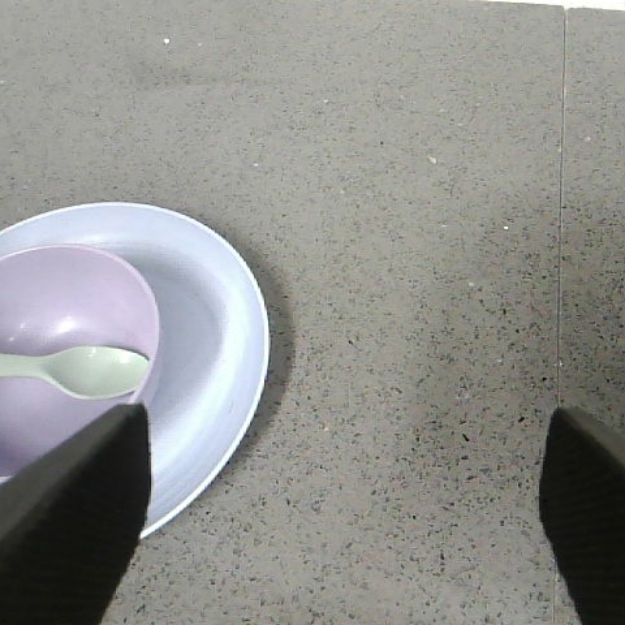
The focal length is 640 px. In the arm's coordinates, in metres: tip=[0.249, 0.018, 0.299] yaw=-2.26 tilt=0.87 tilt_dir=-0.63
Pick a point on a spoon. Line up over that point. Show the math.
Spoon: at (90, 371)
Where the gripper would land: (376, 576)
Gap right in the image ≈ -0.161 m
Gap up in the image ≈ 0.104 m
Image right, in the arm's axes = (cos(yaw), sin(yaw)) = (cos(-2.26), sin(-2.26)) = (-0.636, -0.772)
Image up, in the arm's axes = (-sin(yaw), cos(yaw)) = (0.772, -0.636)
Move = gap right · image right + gap up · image up = -0.161 · (-0.636, -0.772) + 0.104 · (0.772, -0.636) = (0.183, 0.058) m
Target = tip + move = (0.249, 0.018) + (0.183, 0.058) = (0.432, 0.076) m
Length of the move = √(0.183² + 0.058²) = 0.192 m
Lined up to begin with (within 0.02 m)? 0.192 ≥ 0.02, so no
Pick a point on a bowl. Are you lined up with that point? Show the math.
Bowl: at (50, 298)
Where the gripper would land: (376, 576)
Gap right in the image ≈ -0.200 m
Gap up in the image ≈ 0.156 m
Image right, in the arm's axes = (cos(yaw), sin(yaw)) = (cos(-2.26), sin(-2.26)) = (-0.636, -0.772)
Image up, in the arm's axes = (-sin(yaw), cos(yaw)) = (0.772, -0.636)
Move = gap right · image right + gap up · image up = -0.200 · (-0.636, -0.772) + 0.156 · (0.772, -0.636) = (0.248, 0.055) m
Target = tip + move = (0.249, 0.018) + (0.248, 0.055) = (0.497, 0.073) m
Length of the move = √(0.248² + 0.055²) = 0.254 m
Lined up (within 0.02 m)? 0.254 ≥ 0.02, so no
